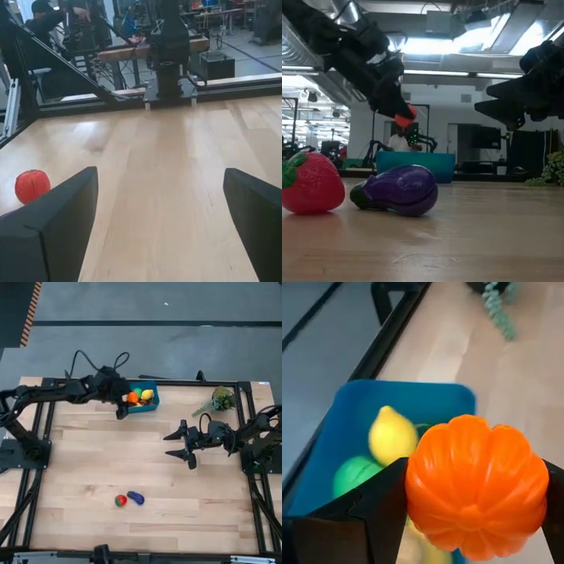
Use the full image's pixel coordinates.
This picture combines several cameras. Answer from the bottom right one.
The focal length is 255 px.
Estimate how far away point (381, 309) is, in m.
0.401
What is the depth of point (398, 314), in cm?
37.4
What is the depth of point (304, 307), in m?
1.884
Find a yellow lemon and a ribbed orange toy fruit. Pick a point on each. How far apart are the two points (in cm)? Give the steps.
Yellow lemon: at (391, 435), depth ≈ 22.0 cm
Ribbed orange toy fruit: at (476, 487), depth ≈ 7.4 cm
Offset in the image plane ≈ 5.9 cm
Depth offset = 22.0 − 7.4 = 14.6 cm
Distance = √(offset in the image plane² + depth offset²) = √(5.9² + 14.6²) = 15.7 cm
